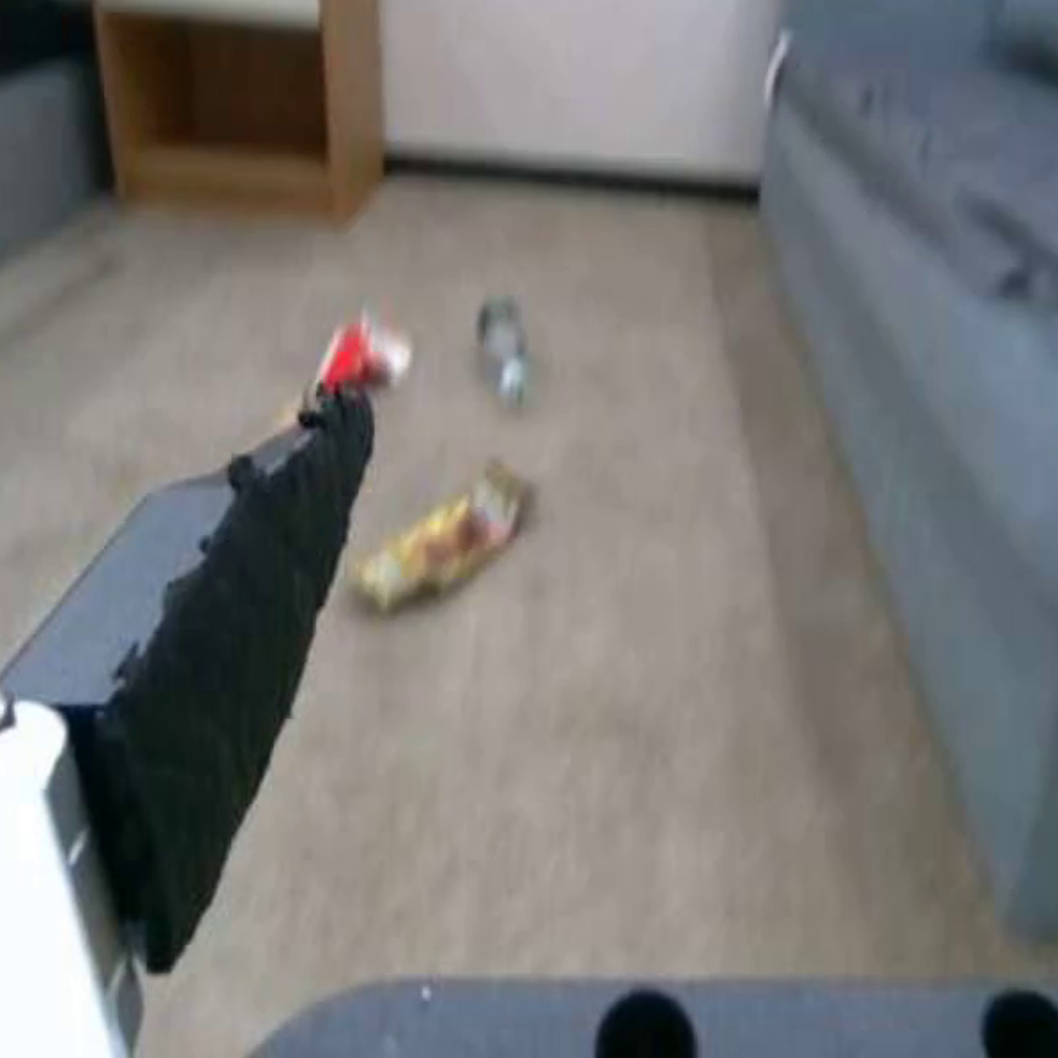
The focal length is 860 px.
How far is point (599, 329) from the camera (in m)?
1.338
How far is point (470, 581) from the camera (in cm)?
84.1
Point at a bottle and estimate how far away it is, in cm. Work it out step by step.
Position in the image: (498, 318)
Edges: (494, 298), (512, 404)
Apparent size = sqrt((512 - 494)^2 + (404 - 298)^2) = 108 px
Real size ≈ 14.5 cm
Depth = focal length * real size / apparent size = 860 * 14.5 / 108 = 115.5 cm
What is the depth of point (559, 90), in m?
1.853
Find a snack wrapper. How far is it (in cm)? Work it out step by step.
Position in the image: (463, 534)
Edges: (373, 601), (529, 482)
Apparent size = sqrt((529 - 373)^2 + (601 - 482)^2) = 196 px
Real size ≈ 20.3 cm
Depth = focal length * real size / apparent size = 860 * 20.3 / 196 = 89.1 cm
